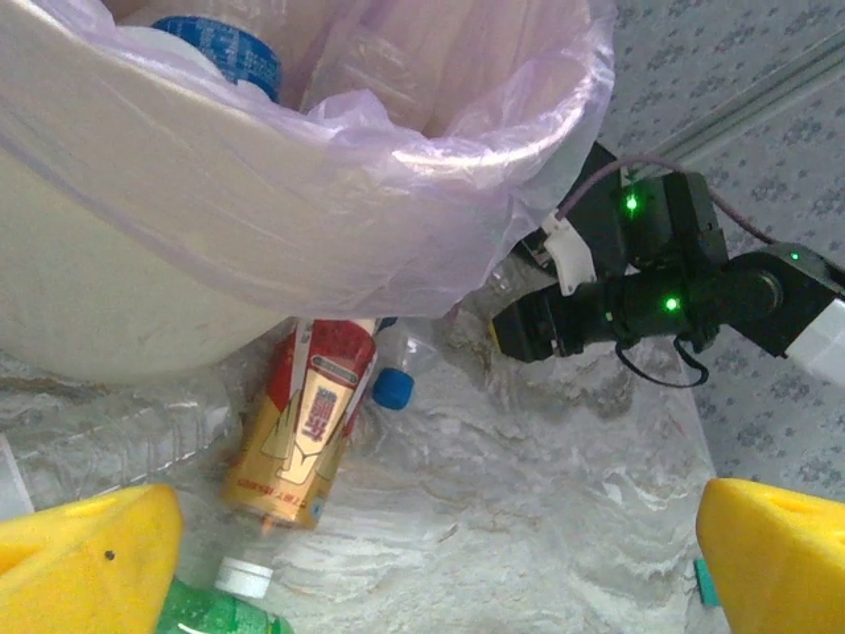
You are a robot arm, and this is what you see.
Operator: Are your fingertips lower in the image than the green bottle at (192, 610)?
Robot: No.
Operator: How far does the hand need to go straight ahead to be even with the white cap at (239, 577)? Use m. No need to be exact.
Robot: 0.13 m.
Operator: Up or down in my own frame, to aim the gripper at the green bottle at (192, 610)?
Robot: Down.
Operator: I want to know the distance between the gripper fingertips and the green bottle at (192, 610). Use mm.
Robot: 254 mm.
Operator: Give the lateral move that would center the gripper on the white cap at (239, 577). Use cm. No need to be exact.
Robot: 11 cm to the left.
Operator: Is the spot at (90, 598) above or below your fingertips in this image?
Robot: Below.
